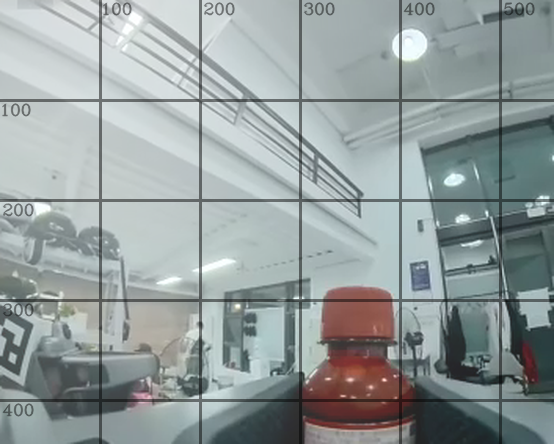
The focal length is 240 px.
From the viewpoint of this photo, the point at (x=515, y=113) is 9.6 feet away.
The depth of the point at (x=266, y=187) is 8.2 feet.
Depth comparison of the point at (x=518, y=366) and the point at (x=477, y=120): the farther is the point at (x=477, y=120).
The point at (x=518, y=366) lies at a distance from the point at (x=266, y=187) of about 11.7 feet.
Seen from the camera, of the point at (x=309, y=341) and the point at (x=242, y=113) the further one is the point at (x=309, y=341).
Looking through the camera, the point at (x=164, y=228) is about 13.1 feet away.
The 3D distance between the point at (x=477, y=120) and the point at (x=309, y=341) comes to 17.3 feet.
